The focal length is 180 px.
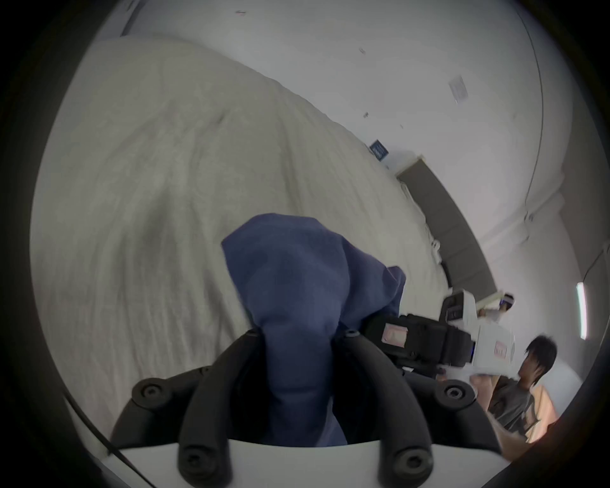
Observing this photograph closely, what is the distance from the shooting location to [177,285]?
0.294 feet

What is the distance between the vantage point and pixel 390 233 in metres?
0.43

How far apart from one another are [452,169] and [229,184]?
219.2cm

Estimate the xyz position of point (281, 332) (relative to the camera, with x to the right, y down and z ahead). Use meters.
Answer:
(-0.013, 0.046, 0.086)

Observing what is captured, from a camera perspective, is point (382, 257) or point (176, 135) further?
point (382, 257)

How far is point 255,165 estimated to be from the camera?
0.19 m

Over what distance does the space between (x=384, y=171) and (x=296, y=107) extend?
73.1cm

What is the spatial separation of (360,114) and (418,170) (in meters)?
0.65

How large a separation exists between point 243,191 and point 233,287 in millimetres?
92

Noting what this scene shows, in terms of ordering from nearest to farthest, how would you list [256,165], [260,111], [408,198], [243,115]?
[256,165] → [243,115] → [260,111] → [408,198]

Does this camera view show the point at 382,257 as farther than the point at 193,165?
Yes

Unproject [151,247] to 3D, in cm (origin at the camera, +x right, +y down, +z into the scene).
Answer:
(-9.6, 0.2, 8.6)

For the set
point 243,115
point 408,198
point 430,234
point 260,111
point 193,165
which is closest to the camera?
point 193,165

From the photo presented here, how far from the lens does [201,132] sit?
153mm

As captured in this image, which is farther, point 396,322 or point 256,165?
point 256,165

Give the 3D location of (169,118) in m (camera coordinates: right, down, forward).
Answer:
(-0.149, -0.138, 0.127)

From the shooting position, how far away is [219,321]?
98 mm

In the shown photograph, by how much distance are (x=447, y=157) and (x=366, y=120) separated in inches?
39.58

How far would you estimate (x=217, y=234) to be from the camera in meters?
0.12

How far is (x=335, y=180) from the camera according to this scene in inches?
13.20

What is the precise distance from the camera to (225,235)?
129mm

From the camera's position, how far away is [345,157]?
0.49 m

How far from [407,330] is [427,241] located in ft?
3.15
